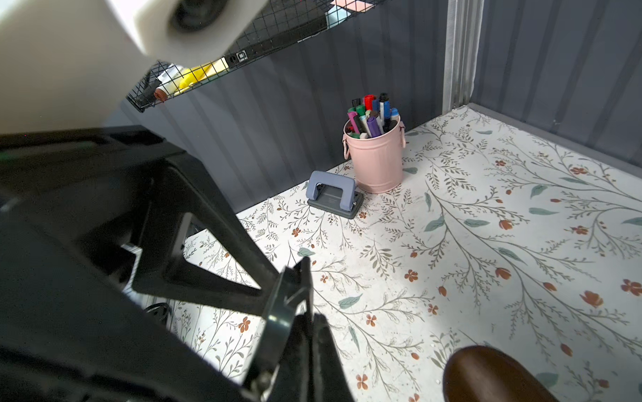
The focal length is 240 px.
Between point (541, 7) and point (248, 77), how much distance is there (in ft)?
1.66

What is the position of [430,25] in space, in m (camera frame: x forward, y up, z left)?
(0.503, 0.351, -0.233)

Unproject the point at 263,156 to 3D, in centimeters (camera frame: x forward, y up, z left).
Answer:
(54.3, 9.9, 13.6)

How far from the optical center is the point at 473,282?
30.7 cm

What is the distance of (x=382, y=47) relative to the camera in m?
0.50

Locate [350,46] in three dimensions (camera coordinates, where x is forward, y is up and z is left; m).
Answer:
(0.476, 0.294, -0.059)

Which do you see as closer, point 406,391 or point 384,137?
point 406,391

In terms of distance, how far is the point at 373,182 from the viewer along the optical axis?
43.5 centimetres

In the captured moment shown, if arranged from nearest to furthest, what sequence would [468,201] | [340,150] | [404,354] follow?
[404,354] < [468,201] < [340,150]

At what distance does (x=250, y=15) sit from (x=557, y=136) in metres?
0.57

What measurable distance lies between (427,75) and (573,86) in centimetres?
25.5

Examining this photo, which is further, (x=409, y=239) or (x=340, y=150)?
(x=340, y=150)

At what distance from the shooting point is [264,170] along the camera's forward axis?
562mm

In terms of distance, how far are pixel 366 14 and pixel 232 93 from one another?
29.9 centimetres

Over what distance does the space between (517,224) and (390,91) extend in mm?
365

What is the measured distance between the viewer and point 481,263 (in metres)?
0.32

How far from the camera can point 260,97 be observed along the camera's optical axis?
474 millimetres

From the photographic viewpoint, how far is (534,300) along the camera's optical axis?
10.96 inches

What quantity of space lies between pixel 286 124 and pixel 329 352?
498mm

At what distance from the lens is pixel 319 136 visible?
1.845ft

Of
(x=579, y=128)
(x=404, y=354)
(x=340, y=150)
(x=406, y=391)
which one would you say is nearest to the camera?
(x=406, y=391)

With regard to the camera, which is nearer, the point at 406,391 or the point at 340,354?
the point at 406,391

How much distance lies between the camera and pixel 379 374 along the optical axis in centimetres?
27.1
